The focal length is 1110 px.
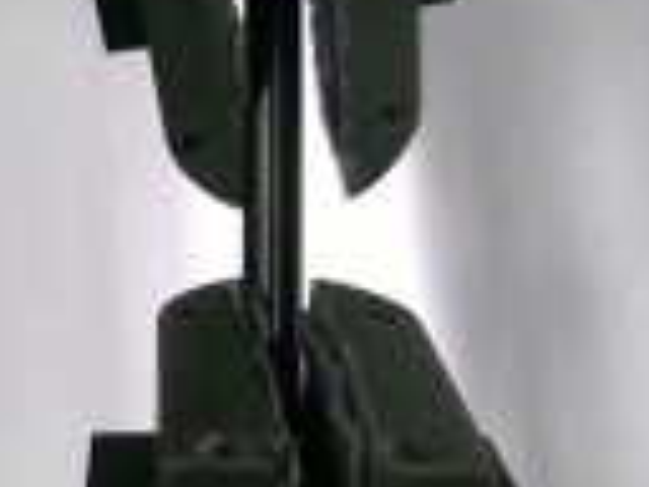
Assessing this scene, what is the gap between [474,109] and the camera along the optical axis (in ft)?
0.673

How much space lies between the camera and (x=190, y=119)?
3.66 inches

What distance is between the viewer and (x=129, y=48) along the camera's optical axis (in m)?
0.097

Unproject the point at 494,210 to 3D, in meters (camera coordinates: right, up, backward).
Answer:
(0.029, 0.006, -0.200)

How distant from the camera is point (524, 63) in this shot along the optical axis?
0.207 meters

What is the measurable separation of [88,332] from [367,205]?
5.5cm

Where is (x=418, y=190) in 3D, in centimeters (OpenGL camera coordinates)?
(1.6, 0.9, -20.2)

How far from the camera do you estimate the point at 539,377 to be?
0.629 feet

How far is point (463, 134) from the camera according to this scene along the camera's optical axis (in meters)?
0.204

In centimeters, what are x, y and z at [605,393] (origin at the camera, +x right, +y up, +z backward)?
(4.6, -2.5, -19.0)

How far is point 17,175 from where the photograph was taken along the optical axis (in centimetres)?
20.6

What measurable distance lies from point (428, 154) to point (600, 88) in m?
0.032

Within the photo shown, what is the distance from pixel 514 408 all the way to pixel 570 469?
13 millimetres

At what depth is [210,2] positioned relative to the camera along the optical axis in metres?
0.090

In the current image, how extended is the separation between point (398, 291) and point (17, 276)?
7.0 centimetres

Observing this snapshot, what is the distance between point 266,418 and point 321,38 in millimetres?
35

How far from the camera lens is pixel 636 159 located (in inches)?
7.90
